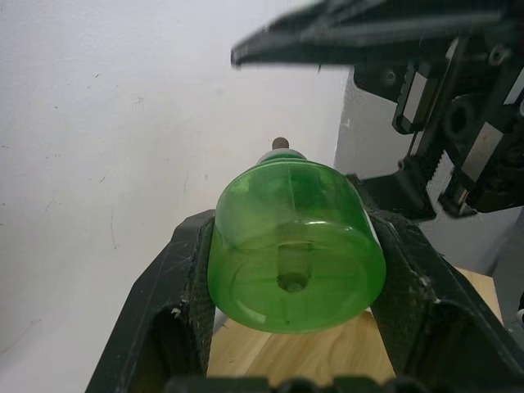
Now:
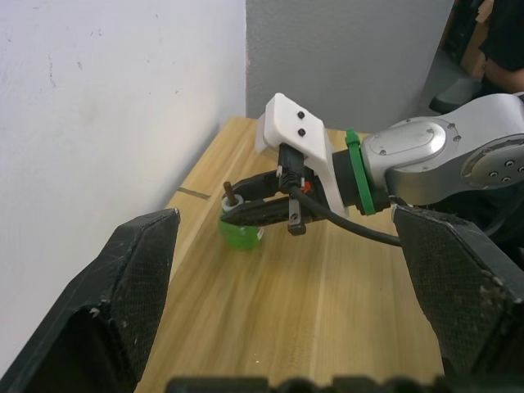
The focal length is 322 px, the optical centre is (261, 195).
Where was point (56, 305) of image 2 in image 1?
on the gripper
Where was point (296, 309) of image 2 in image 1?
out of view
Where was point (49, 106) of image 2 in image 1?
[176, 205]
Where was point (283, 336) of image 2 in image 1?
out of view
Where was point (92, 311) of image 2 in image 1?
on the gripper
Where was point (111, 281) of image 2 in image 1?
on the gripper
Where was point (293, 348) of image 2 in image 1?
out of view
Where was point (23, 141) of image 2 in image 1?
[151, 231]
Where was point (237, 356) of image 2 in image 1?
out of view
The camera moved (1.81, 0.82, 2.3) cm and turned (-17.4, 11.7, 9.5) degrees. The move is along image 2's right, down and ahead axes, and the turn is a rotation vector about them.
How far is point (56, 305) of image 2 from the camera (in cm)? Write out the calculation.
Same point in image 1: it moves with the camera, so can't triangulate
Depth by eye ≈ 6.1 cm
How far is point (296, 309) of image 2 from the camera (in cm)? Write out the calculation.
Same point in image 1: out of view, so can't triangulate
Depth by eye ≈ 26.8 cm
